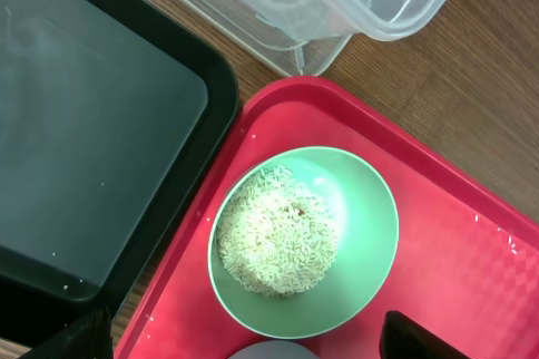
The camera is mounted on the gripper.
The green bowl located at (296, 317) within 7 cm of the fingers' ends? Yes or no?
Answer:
no
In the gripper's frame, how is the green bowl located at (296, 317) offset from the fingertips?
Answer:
right 3.3 cm, down 10.3 cm, forward 11.2 cm
